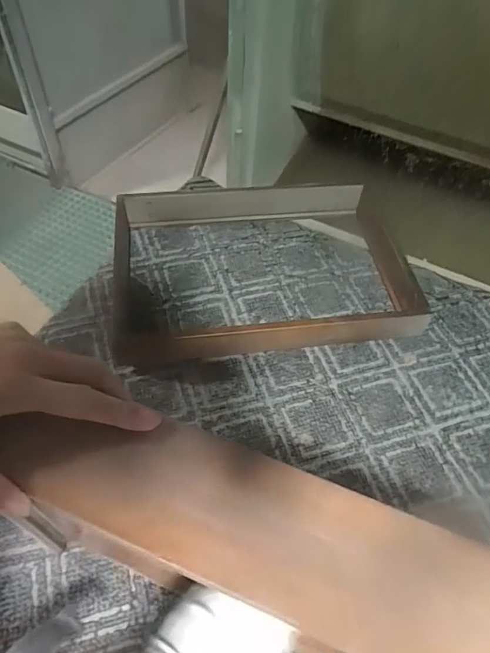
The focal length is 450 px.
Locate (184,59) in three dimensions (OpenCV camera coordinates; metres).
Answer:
(-0.334, -1.479, 2.479)

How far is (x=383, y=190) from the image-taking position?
199.9 centimetres

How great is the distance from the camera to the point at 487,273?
210.8 centimetres

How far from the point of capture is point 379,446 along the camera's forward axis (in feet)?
2.158

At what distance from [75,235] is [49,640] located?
204.7 centimetres

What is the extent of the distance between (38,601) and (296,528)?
43.8 centimetres

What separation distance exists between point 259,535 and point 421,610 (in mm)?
92

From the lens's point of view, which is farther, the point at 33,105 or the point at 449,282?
the point at 33,105

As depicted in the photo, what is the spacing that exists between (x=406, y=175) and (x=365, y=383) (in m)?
1.388

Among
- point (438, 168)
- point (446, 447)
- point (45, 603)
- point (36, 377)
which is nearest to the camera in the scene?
point (36, 377)

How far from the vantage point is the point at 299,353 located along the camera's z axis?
74.8 cm

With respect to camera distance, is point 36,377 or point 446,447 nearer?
point 36,377

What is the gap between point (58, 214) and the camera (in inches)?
89.29

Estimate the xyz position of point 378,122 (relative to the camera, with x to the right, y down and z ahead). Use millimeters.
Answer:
(453, -692, 1518)

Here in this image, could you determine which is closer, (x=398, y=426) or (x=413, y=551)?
(x=413, y=551)

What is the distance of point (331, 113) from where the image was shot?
5.086ft

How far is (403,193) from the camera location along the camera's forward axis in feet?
6.428

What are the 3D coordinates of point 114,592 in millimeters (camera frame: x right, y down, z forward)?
(-157, 319, 537)

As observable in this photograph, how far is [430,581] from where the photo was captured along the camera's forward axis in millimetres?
245

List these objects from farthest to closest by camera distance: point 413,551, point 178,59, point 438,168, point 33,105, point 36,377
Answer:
point 178,59
point 33,105
point 438,168
point 36,377
point 413,551

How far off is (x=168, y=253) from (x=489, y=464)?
650mm

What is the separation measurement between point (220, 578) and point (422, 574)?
11.1 centimetres

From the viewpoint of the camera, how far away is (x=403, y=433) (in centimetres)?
67.3
